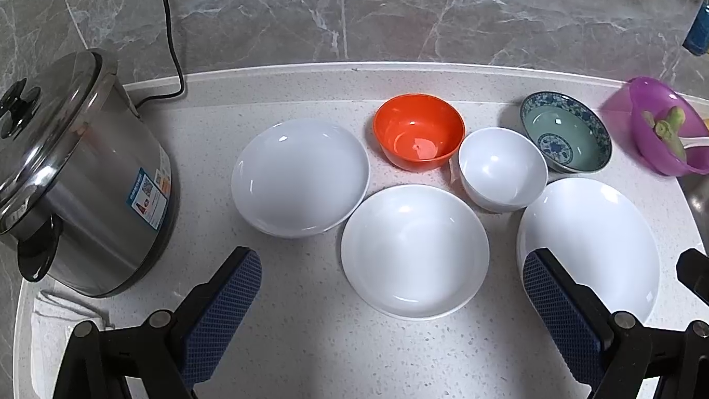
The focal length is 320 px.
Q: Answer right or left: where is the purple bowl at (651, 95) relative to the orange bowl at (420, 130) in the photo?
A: Right
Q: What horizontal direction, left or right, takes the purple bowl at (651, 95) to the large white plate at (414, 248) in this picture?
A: Left
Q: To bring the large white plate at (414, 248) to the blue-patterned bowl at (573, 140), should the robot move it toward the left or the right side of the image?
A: Right
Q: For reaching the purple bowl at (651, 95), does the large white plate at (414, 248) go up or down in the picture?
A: Up
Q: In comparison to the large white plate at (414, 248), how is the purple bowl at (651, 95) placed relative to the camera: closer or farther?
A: Farther
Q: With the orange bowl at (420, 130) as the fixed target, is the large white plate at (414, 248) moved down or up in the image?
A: Up
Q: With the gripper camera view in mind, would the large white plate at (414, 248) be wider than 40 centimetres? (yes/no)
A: No
